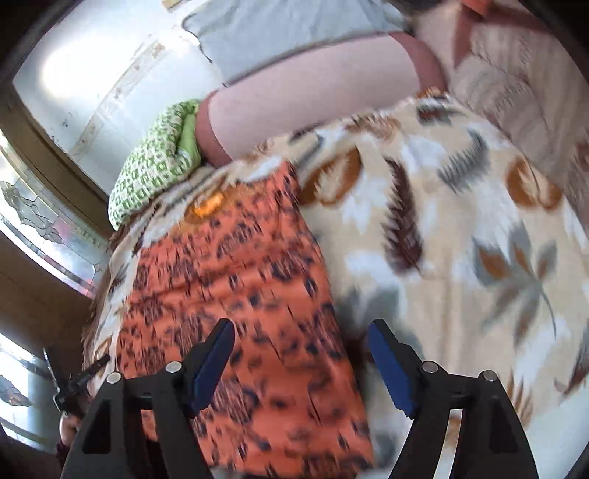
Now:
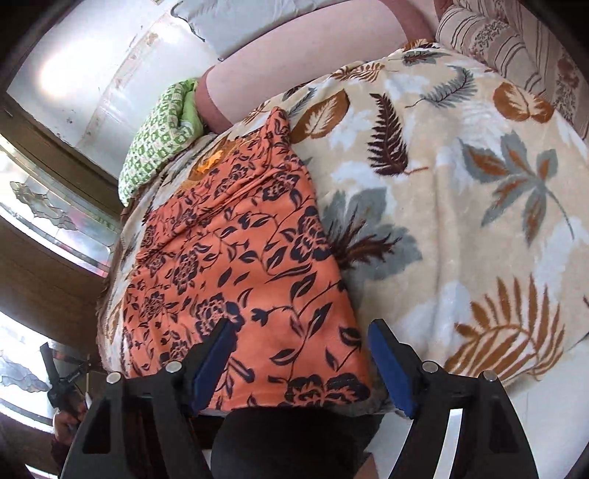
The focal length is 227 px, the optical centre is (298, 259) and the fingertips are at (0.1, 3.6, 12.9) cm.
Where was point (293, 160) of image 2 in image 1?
[306, 236]
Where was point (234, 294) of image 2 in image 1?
[250, 379]
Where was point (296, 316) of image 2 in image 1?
[314, 407]
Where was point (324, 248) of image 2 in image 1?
[341, 351]
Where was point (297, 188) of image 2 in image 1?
[311, 275]
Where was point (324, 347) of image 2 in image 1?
[337, 432]
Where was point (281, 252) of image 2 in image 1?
[297, 345]
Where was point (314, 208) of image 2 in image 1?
[331, 305]
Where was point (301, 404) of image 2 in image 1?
[316, 474]
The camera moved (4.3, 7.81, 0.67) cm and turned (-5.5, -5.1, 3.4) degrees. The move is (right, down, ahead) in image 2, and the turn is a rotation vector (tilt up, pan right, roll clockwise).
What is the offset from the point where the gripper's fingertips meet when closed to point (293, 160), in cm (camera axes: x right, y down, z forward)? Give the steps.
Same point in image 1: (306, 236)
Lens distortion: too large to triangulate
Depth ≈ 30.6 cm
Right of the camera ≈ -0.7 cm
Down from the camera ≈ -14.4 cm
Offset = (right, down, depth) − fingertips = (-0.7, -14.4, 30.6) − (0.1, 3.6, 12.9) = (-0.8, -18.0, 17.7) cm
Between the fingers? no
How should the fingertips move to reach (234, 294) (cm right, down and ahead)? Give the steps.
Same point in image 1: (250, 379)
Lens distortion: too large to triangulate
Depth ≈ 23.3 cm
Right of the camera ≈ -6.8 cm
Down from the camera ≈ 3.7 cm
Offset = (right, down, depth) − fingertips = (-6.8, 3.7, 23.3) − (0.1, 3.6, 12.9) = (-6.9, 0.1, 10.4) cm
Between the fingers? no
